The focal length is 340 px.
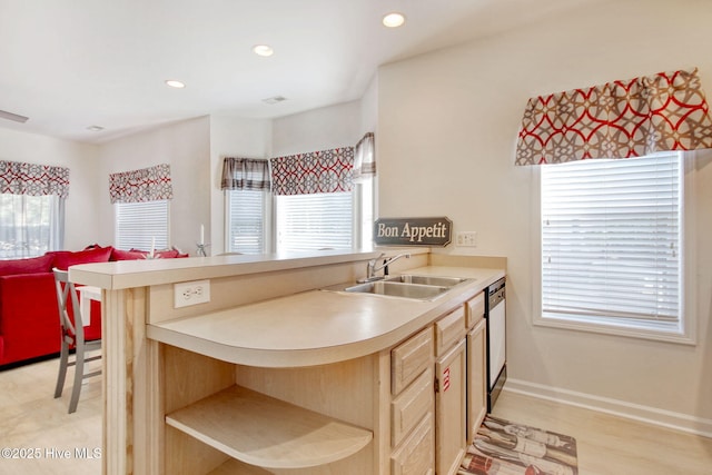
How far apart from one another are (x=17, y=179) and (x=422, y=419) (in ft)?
21.1

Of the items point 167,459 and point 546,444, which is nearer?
point 167,459

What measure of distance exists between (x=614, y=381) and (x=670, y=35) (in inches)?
87.7

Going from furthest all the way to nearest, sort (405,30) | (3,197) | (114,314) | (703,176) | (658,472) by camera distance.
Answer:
(3,197), (405,30), (703,176), (658,472), (114,314)

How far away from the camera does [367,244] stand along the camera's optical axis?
3768mm

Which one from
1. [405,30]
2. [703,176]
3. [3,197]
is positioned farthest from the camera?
[3,197]

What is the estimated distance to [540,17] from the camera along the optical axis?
243 cm

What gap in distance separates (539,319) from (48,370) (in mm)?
4067

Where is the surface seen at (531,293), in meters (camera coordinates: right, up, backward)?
(1.30, -0.41, -2.51)

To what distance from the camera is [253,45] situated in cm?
277

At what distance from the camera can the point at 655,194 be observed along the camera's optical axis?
85.0 inches

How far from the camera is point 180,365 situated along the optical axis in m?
1.14

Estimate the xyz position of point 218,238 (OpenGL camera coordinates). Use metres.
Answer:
(-1.77, -0.01, -4.36)

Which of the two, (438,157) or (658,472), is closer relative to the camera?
(658,472)

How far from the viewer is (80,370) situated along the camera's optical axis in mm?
2252

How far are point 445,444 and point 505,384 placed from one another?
1.40 m

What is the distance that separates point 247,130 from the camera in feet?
14.8

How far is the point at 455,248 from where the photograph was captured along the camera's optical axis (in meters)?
2.82

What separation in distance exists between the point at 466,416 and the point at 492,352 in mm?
536

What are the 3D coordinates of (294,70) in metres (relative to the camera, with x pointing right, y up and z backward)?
(-0.59, 1.59, -3.22)

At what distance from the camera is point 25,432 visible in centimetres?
204

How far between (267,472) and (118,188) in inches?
229
